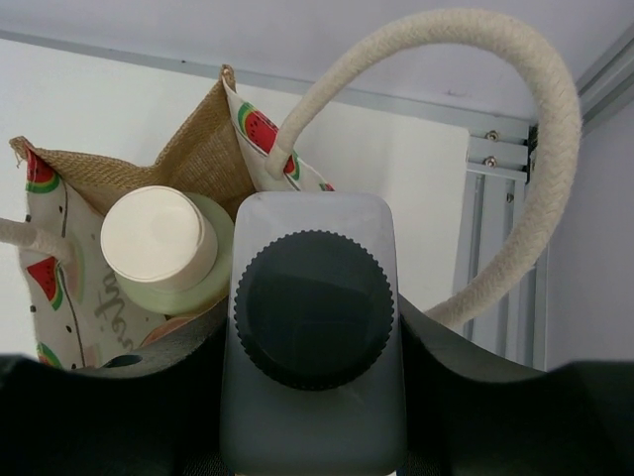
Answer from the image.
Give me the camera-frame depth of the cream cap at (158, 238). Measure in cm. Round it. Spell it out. eighteen centimetres
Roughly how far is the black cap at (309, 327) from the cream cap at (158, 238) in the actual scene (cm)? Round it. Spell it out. twelve centimetres
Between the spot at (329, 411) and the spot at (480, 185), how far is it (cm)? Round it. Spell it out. thirty-four centimetres
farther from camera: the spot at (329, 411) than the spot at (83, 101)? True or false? false
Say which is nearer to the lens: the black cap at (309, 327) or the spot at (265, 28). the black cap at (309, 327)
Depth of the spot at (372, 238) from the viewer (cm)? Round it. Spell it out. eleven centimetres
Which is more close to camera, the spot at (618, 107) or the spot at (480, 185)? the spot at (618, 107)
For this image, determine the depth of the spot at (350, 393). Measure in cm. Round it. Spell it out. nine centimetres
